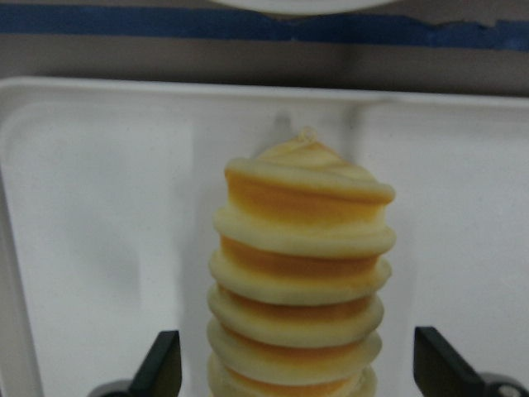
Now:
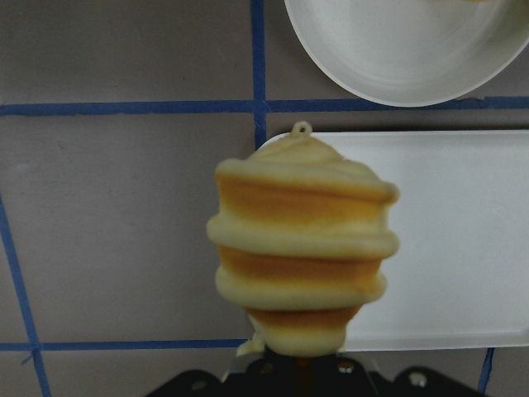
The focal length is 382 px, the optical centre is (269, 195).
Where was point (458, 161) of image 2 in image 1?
[429, 171]
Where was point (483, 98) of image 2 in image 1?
[492, 24]
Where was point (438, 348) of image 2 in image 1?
out of view
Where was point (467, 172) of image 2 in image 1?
[449, 196]
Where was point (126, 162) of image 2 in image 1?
out of view
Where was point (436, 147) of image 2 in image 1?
[378, 136]
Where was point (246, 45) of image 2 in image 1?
out of view
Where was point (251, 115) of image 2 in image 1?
out of view
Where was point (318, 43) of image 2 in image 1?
out of view
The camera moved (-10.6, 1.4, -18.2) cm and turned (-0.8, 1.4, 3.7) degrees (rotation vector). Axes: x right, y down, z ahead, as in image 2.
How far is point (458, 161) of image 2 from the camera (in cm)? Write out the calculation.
Same point in image 1: (429, 171)
Lens distortion: small
Without the rotation = (429, 171) rotated by (0.8, -1.4, -3.7) degrees = (416, 156)
Disparity in x = 416 − 458 = -42 px
Pixels from centre = 416 − 269 = 147 px
Depth = (focal length × move right − pixels from centre × move ahead) ÷ disparity = (382 × (-10.6) − 147 × (-18.2)) ÷ (-42) = (-4049.2 − (-2675.4)) ÷ (-42) = -1373.8 ÷ (-42) = 32.7 cm
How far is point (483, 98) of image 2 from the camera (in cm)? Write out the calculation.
Same point in image 1: (492, 24)
Lens distortion: small
Without the rotation = (492, 24) rotated by (0.8, -1.4, -3.7) degrees = (470, 6)
Disparity in y = 6 − 98 = -92 px
Pixels from centre = 6 − 195 = -189 px
Depth = (focal length × move down − pixels from centre × move ahead) ÷ disparity = (382 × 1.4 − (-189) × (-18.2)) ÷ (-92) = (534.8 − 3439.8) ÷ (-92) = -2905 ÷ (-92) = 31.6 cm
